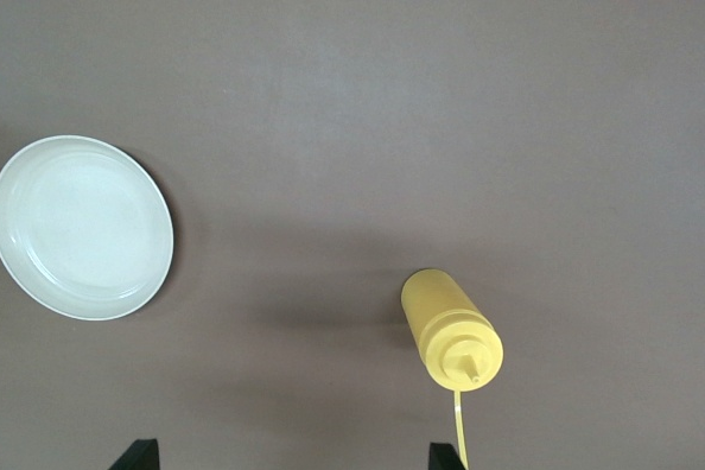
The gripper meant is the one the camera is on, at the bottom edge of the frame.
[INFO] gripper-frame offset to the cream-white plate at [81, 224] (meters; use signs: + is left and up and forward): 0.259, 0.088, 0.357
